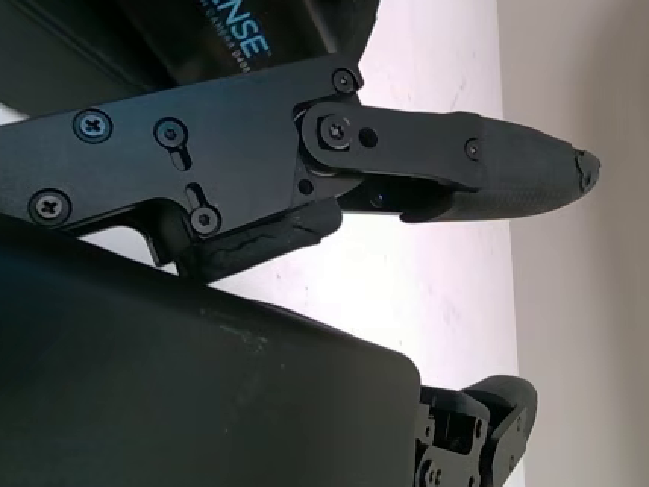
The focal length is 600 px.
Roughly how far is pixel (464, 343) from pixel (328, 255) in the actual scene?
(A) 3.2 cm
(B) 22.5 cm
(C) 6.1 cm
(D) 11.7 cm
B
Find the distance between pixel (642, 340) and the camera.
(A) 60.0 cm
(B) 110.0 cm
A
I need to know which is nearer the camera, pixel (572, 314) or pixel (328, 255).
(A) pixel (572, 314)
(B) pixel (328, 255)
B
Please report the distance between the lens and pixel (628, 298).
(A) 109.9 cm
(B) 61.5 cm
B
